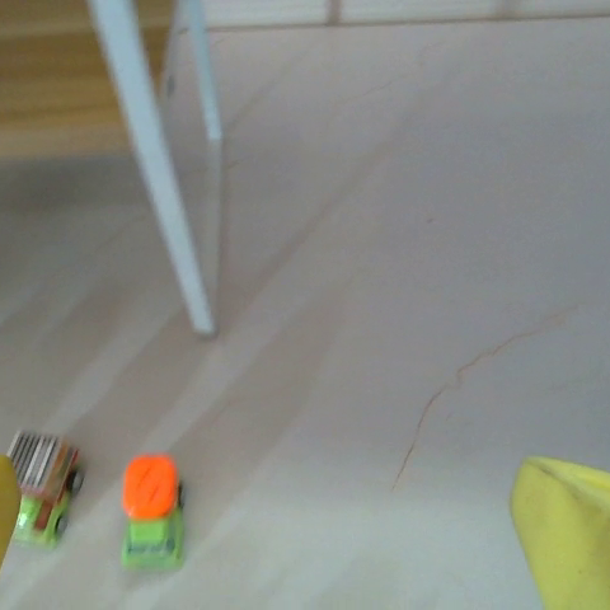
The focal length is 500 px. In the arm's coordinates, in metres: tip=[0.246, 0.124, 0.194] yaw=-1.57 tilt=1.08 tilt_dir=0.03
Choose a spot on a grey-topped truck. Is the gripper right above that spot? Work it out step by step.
Grey-topped truck: at (46, 483)
Going straight down, the gripper lands at: (280, 590)
Gap right in the image ≈ -0.113 m
Gap up in the image ≈ 0.041 m
Image right, in the arm's axes = (cos(yaw), sin(yaw)) = (cos(-1.57), sin(-1.57)) = (0.001, -1.000)
Image up, in the arm's axes = (-sin(yaw), cos(yaw)) = (1.000, 0.001)
Move = gap right × image right + gap up × image up = -0.113 × (0.001, -1.000) + 0.041 × (1.000, 0.001) = (0.041, 0.113) m
Target = tip + move = (0.246, 0.124) + (0.041, 0.113) = (0.287, 0.237) m
Distance to move = √(0.041² + 0.113²) = 0.120 m
Lined up (within 0.02 m)? 0.120 ≥ 0.02, so no
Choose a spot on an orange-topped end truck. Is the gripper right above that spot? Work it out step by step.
Orange-topped end truck: at (153, 510)
Going straight down, the gripper lands at: (280, 590)
Gap right in the image ≈ -0.059 m
Gap up in the image ≈ 0.029 m
Image right, in the arm's axes = (cos(yaw), sin(yaw)) = (cos(-1.57), sin(-1.57)) = (0.001, -1.000)
Image up, in the arm's axes = (-sin(yaw), cos(yaw)) = (1.000, 0.001)
Move = gap right × image right + gap up × image up = -0.059 × (0.001, -1.000) + 0.029 × (1.000, 0.001) = (0.029, 0.059) m
Target = tip + move = (0.246, 0.124) + (0.029, 0.059) = (0.275, 0.183) m
Distance to move = √(0.029² + 0.059²) = 0.066 m
Lined up (within 0.02 m)? 0.066 ≥ 0.02, so no
